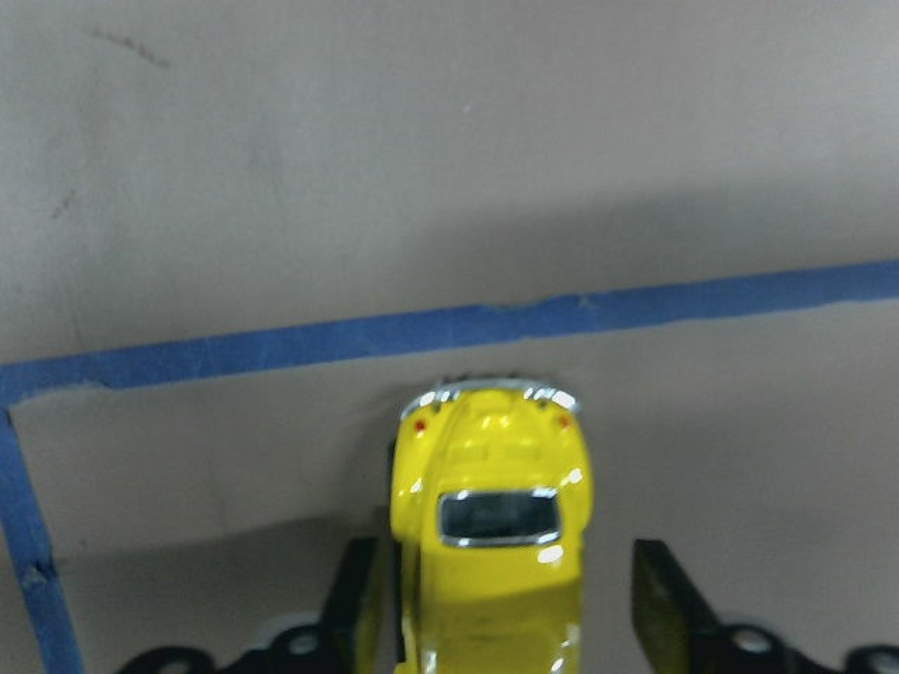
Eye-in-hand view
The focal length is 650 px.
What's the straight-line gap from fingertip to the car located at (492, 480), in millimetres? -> ~31 millimetres.
